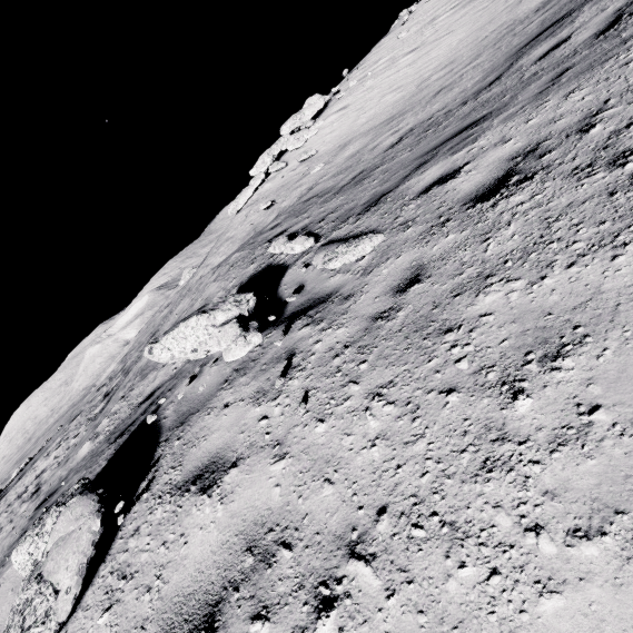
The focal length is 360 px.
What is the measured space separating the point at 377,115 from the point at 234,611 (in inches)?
579

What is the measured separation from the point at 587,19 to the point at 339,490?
831 cm

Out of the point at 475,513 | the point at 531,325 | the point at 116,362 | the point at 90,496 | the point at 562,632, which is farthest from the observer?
the point at 116,362

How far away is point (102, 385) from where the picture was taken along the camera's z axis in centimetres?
2266

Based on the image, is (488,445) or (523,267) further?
(523,267)

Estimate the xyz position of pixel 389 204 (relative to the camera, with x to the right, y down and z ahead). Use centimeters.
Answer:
(102, -158, 494)

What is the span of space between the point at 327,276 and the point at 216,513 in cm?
279

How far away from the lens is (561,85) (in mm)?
4288

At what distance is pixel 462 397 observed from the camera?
1.96m

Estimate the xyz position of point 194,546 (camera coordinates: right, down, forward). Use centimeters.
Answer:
(-80, 149, 236)

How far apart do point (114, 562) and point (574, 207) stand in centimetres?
429

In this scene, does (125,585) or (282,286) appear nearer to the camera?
(125,585)

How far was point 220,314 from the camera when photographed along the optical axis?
399 cm

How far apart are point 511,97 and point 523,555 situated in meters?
6.32

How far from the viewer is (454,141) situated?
5.37m

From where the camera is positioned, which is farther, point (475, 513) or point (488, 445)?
point (488, 445)

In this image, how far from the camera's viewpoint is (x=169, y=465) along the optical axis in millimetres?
3315

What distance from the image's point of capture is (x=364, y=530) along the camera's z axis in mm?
1764

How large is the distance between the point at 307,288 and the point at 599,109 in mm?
3379

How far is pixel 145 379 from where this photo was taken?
7227 mm

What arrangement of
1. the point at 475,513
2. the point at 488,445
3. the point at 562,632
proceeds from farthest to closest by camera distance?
the point at 488,445 > the point at 475,513 > the point at 562,632

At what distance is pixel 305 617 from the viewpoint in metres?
1.64

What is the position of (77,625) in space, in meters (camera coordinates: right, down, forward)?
(-1.65, 2.12, 2.50)
